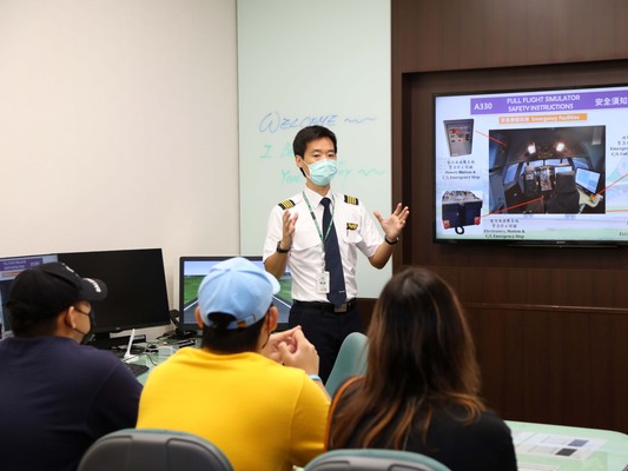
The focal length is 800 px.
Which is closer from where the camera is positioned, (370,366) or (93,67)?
(370,366)

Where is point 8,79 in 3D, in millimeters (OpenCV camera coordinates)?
(-1329, -680, 3527)

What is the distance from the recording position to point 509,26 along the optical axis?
438 cm

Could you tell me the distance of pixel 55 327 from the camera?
2.23 m

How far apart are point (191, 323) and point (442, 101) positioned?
187cm

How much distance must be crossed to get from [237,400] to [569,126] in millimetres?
3085

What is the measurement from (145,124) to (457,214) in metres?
1.81

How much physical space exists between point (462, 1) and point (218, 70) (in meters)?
1.51

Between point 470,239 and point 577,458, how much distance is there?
2.32 meters

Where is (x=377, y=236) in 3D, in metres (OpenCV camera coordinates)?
(0.33, 0.00, 4.15)

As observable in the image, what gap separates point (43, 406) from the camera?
2.05m

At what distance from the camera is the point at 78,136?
3.89 metres

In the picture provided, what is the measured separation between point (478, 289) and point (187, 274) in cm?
164

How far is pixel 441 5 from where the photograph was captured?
4.53 metres

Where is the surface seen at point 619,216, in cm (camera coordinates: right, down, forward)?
(163, -10, 426)

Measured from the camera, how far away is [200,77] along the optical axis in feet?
15.6

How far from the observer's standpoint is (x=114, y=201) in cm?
413

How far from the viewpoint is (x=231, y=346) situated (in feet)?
6.48

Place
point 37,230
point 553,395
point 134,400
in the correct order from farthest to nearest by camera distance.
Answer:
point 553,395
point 37,230
point 134,400

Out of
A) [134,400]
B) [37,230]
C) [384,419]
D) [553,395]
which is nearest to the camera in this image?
[384,419]

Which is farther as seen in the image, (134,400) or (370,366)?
(134,400)

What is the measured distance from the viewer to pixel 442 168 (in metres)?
4.60

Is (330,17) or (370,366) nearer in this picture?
(370,366)
